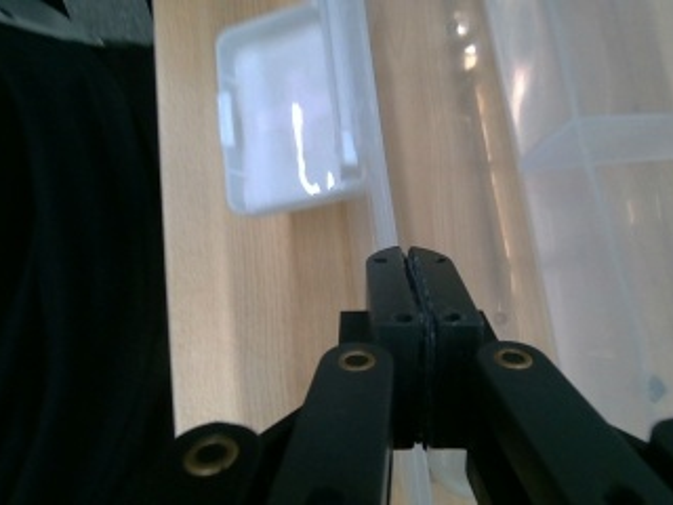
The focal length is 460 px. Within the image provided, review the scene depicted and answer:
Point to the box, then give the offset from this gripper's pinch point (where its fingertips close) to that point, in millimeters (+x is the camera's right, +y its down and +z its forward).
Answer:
[604, 211], offset (131, -31, 130)

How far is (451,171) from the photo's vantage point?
0.24m

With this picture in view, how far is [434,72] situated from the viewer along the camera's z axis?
0.810 ft

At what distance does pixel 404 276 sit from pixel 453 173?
0.512 ft

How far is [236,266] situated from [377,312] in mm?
148

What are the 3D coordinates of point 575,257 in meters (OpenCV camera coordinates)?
(0.127, 0.003, 0.235)

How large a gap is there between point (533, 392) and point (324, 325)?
0.531ft

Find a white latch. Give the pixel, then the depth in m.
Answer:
(284, 116), 0.161 m

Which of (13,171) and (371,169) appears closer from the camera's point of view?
(371,169)

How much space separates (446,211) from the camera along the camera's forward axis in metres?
0.23

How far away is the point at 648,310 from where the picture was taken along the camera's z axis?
9.17 inches

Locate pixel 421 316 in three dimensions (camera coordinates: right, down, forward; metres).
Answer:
(0.016, 0.012, 0.082)

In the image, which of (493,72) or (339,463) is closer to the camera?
(339,463)

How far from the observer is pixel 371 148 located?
12.9 cm

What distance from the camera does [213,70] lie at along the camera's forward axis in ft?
0.78

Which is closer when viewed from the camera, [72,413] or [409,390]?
[409,390]

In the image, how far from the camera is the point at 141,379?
24.4 centimetres

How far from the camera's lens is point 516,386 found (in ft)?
0.20

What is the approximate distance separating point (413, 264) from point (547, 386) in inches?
1.89
